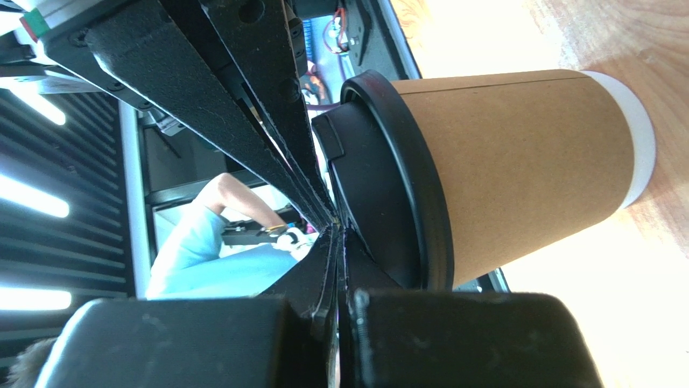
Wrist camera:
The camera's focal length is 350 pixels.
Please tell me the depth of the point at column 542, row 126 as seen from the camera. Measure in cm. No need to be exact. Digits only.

11

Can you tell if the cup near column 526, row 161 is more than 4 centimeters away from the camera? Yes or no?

yes

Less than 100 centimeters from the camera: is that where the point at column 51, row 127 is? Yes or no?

no

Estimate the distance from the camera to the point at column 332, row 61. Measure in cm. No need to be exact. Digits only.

60

